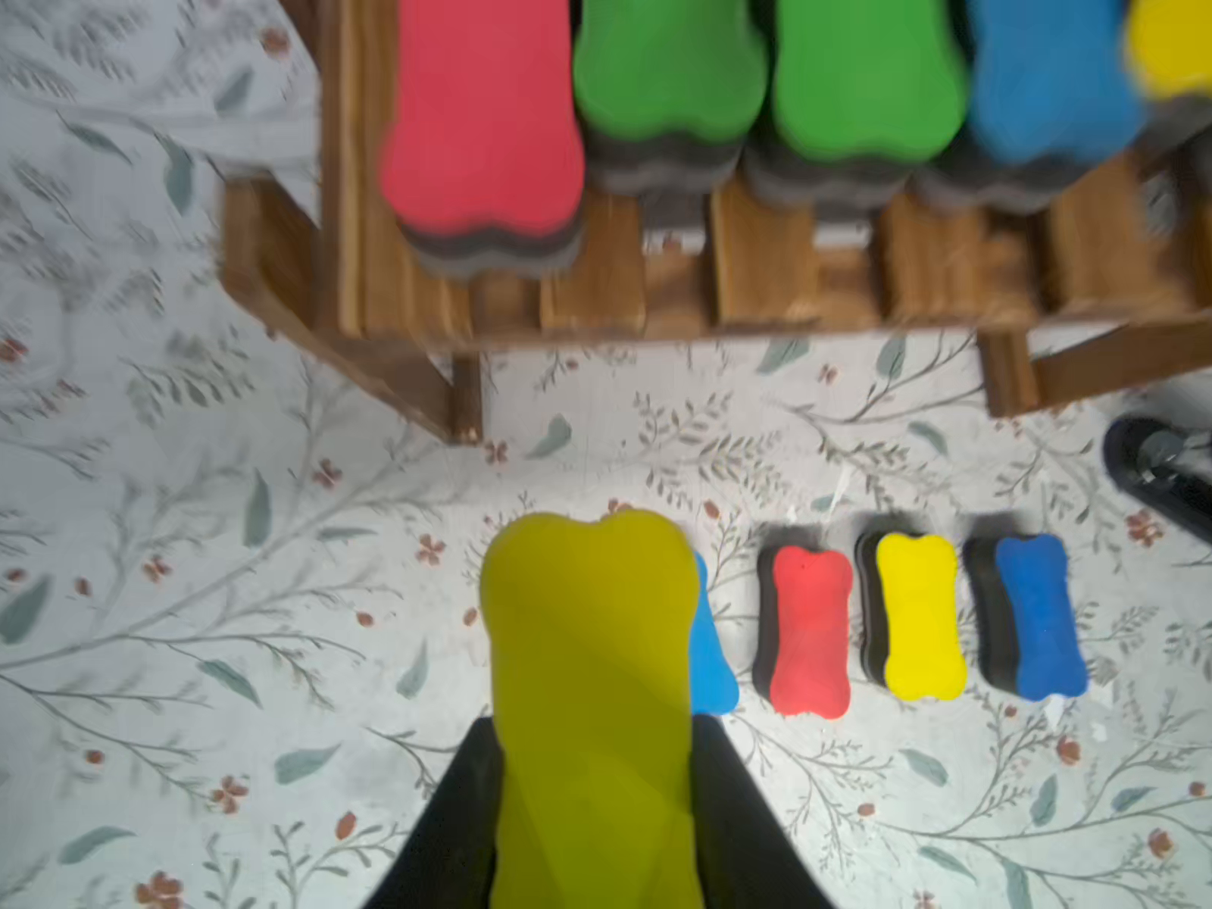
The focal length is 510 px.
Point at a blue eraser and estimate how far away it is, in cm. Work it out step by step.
Position in the image: (1031, 560)
Edge pixels: (1013, 621), (1073, 612)
Apparent size = √((1073 - 1013)² + (621 - 612)²) = 61 px
Physical size ≈ 2.9 cm
Distance from the camera = focal length · physical size / apparent size = 510 · 2.9 / 61 = 24.2 cm
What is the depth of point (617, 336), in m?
0.117
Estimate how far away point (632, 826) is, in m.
0.073
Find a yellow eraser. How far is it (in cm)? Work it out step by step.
Position in the image: (915, 560)
Edge pixels: (887, 619), (955, 614)
Apparent size = √((955 - 887)² + (619 - 614)²) = 68 px
Physical size ≈ 3.2 cm
Distance from the camera = focal length · physical size / apparent size = 510 · 3.2 / 68 = 24.0 cm
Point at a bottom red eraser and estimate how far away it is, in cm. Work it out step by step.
Position in the image: (798, 673)
Edge pixels: (760, 631), (847, 633)
Apparent size = √((847 - 760)² + (633 - 631)²) = 87 px
Physical size ≈ 3.8 cm
Distance from the camera = focal length · physical size / apparent size = 510 · 3.8 / 87 = 22.3 cm
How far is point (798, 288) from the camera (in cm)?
11.5
